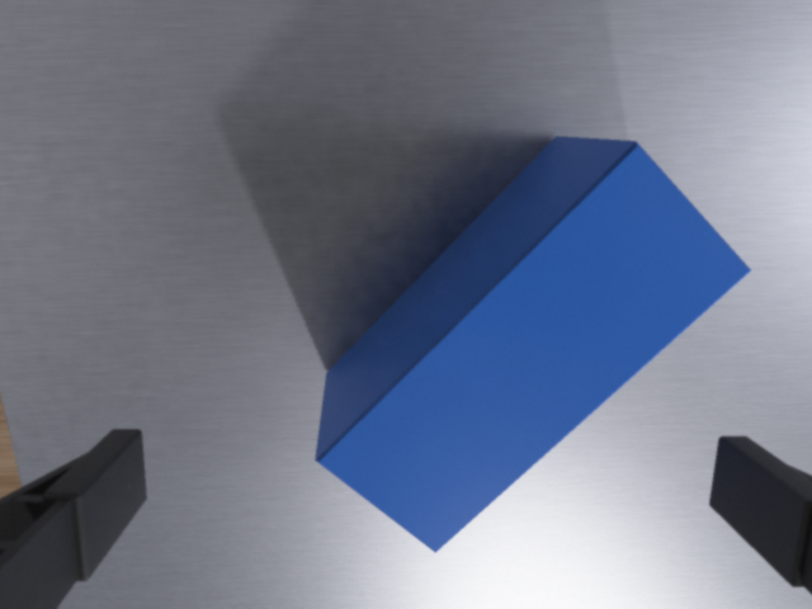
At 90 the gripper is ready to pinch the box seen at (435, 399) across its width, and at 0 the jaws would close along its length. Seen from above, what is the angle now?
48°
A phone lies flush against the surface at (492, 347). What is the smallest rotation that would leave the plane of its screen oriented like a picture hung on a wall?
90°
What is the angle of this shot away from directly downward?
18°
